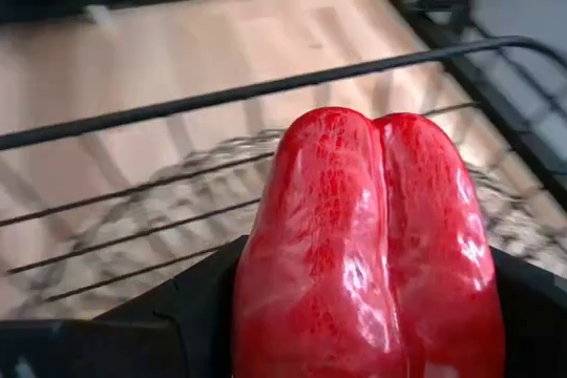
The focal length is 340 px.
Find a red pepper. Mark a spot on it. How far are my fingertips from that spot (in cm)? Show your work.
Where the fingertips would meet: pixel (357, 247), depth ≈ 10.9 cm
Red pepper: pixel (366, 299), depth ≈ 6.6 cm
Ahead = object depth − fingertip depth = 6.6 − 10.9 = -4.3 cm
Right of the fingertips ≈ -0.2 cm
Down from the fingertips ≈ 0.3 cm
Straight-line distance = √(ahead² + right² + down²) = √((-4.3)² + (-0.2)² + 0.3²) = 4.3 cm
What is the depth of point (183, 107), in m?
0.112
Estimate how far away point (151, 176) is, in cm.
24.6
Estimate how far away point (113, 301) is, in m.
0.200
